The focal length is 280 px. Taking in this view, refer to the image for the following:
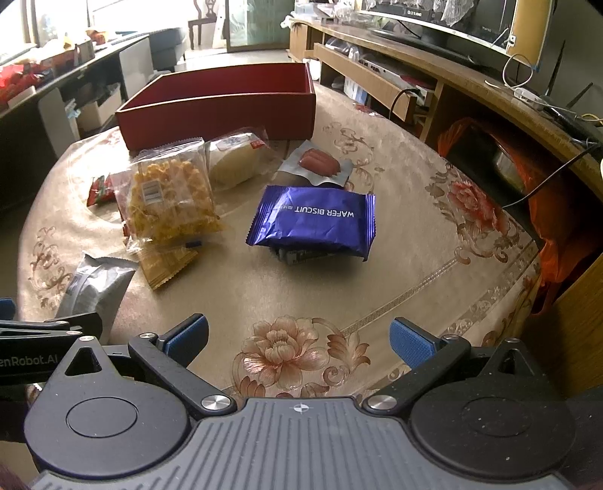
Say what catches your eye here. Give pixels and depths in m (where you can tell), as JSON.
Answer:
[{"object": "red box", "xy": [219, 109], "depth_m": 0.289}, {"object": "orange bag", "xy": [558, 226]}, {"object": "long wooden TV bench", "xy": [433, 79]}, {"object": "pale bun packet", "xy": [234, 160], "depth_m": 0.268}, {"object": "blue wafer packet", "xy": [317, 222], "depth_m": 0.220}, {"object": "sausage pack", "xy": [319, 166], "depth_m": 0.286}]

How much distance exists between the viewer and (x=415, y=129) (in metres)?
0.479

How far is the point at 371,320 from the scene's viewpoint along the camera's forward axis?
0.206 metres

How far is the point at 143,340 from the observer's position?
0.080 m

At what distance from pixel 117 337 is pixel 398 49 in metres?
0.629

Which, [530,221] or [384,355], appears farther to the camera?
[530,221]

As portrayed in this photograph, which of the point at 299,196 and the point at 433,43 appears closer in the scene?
the point at 299,196

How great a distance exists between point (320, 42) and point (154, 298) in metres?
1.431

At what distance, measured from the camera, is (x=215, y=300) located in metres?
0.211

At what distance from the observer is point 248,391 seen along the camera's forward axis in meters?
0.169

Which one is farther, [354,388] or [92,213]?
[92,213]

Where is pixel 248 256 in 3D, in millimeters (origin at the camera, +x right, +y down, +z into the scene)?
(-45, 1, 238)

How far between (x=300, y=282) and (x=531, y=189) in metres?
0.353

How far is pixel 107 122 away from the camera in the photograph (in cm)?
78.2

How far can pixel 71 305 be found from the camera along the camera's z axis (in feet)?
0.504

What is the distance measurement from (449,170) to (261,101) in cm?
25.8

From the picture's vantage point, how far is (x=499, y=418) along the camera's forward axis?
0.041 m

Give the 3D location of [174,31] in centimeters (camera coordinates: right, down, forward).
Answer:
(-77.9, -136.6, 118.1)
